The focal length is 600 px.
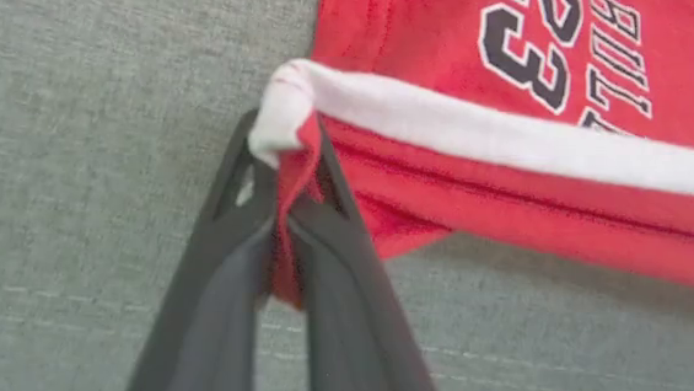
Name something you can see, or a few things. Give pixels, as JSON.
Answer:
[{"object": "white band", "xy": [580, 148]}]

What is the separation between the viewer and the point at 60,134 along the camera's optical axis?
0.421 ft

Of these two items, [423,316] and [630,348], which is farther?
[630,348]

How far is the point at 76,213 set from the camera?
0.13m

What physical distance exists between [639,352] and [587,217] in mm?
82

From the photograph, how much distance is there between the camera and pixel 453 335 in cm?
17.8

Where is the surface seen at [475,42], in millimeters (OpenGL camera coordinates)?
(30, 36, -140)

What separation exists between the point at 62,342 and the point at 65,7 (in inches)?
3.00

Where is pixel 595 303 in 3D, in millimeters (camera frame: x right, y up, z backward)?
(73, -31, -198)

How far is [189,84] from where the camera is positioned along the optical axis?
0.14 meters

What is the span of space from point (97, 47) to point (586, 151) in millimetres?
112

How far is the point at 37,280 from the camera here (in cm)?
13.1

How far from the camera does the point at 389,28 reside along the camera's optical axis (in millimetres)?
150

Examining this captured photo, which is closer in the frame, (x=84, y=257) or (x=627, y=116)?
(x=84, y=257)

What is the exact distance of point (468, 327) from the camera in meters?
0.18

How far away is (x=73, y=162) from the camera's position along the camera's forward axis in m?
0.13

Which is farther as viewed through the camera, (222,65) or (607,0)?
(607,0)

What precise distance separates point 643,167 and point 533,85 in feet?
0.10
